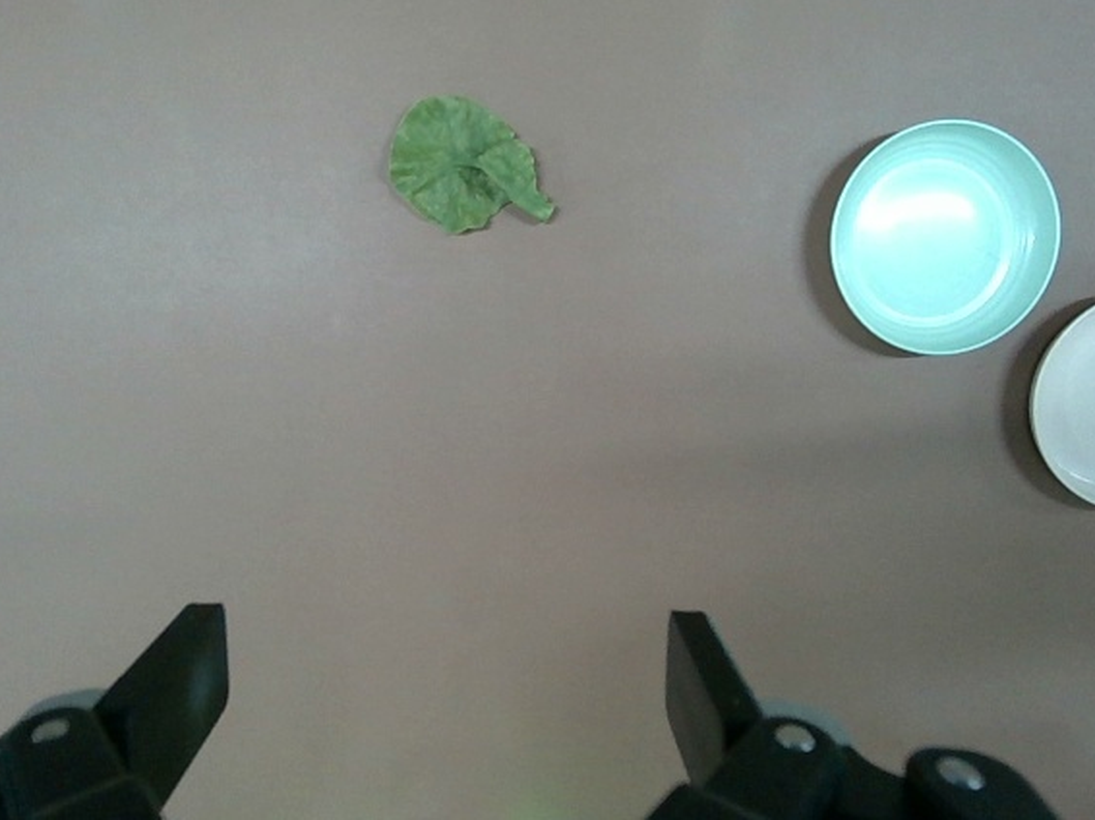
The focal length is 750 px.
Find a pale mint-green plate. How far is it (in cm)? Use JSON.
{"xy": [947, 219], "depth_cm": 65.2}
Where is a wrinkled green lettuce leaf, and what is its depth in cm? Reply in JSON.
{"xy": [461, 167], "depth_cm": 63.8}
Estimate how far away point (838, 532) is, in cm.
68.6
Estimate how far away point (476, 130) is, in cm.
63.4
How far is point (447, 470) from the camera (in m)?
0.674
